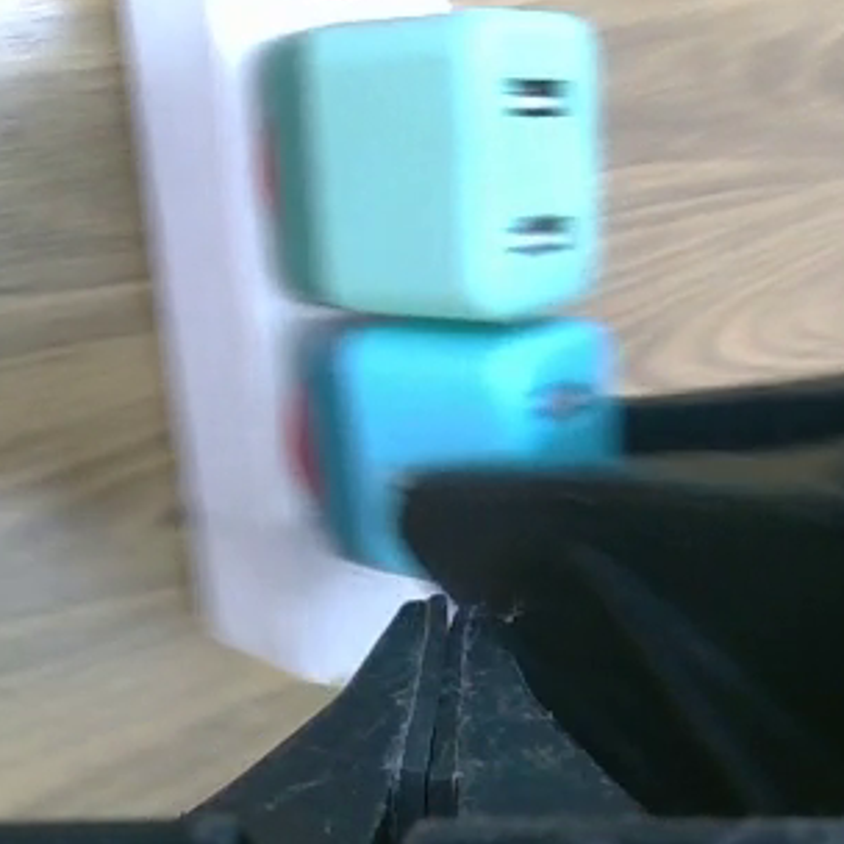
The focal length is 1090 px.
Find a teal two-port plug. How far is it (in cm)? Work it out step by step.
Location: (409, 398)
Opposite edges: (311, 453), (616, 430)
Size in the image = sqrt((616 - 311)^2 + (453 - 430)^2) = 306 px
Physical size ≈ 4.8 cm
Distance = focal length * physical size / size in the image = 1090 * 4.8 / 306 = 17.1 cm
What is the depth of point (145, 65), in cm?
17.6
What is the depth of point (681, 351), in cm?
29.5
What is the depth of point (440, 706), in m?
0.107
